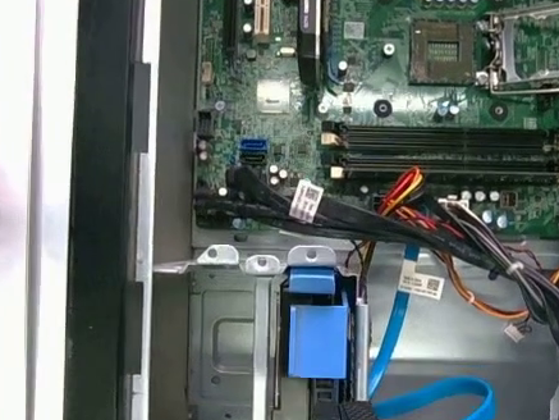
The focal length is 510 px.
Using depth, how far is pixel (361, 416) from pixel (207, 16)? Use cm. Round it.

Around 28 centimetres.

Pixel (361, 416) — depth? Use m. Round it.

Maybe 0.15 metres.

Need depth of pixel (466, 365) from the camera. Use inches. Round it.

Estimated at 13 inches.

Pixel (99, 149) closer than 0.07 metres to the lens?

Nope

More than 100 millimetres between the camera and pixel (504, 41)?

Yep

